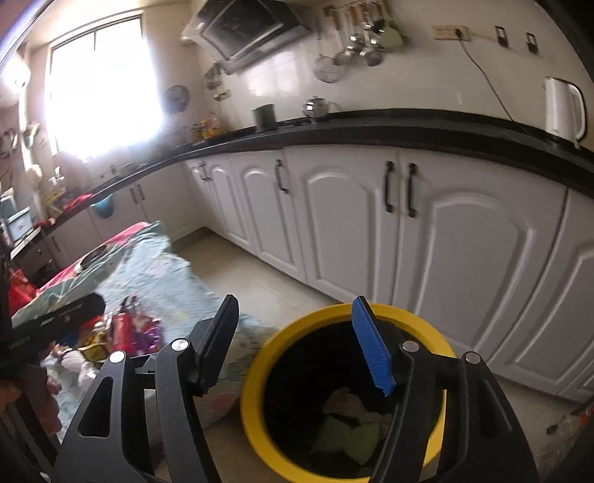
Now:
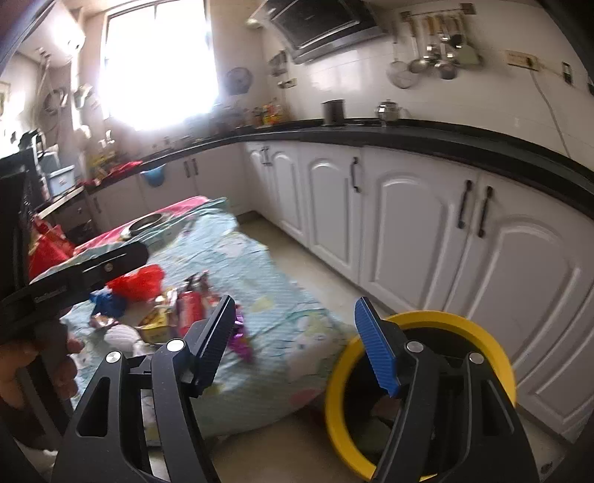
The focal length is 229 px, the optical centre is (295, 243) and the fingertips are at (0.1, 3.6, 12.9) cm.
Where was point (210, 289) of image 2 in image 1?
[137, 309]
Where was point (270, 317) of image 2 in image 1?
[183, 329]
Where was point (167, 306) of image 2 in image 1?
[103, 328]
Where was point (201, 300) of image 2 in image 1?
[132, 320]
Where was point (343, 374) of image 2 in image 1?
[259, 377]
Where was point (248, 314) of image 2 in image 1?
[167, 328]
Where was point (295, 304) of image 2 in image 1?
[206, 313]
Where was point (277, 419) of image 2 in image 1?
[208, 424]
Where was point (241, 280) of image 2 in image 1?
[163, 298]
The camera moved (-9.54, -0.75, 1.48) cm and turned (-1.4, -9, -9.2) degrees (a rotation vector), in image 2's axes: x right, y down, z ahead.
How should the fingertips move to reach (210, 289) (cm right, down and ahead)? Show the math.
Match in image 1: (137, 309)
Lens distortion: too large to triangulate
Depth ≈ 32.3 cm
Right of the camera ≈ -12.8 cm
Down from the camera ≈ 6.9 cm
From the fingertips = (right, down, depth) - fingertips = (-12.8, 6.9, 32.3) - (0.1, 3.6, 12.9) = (-12.9, 3.3, 19.4) cm
Between the fingers? no
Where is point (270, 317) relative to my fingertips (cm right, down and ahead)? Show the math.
Match in image 1: (183, 329)
Lens distortion: too large to triangulate
Depth ≈ 29.0 cm
Right of the camera ≈ -3.4 cm
Down from the camera ≈ 9.8 cm
From the fingertips = (right, down, depth) - fingertips = (-3.4, 9.8, 29.0) - (0.1, 3.6, 12.9) = (-3.5, 6.2, 16.1) cm
Between the fingers? no
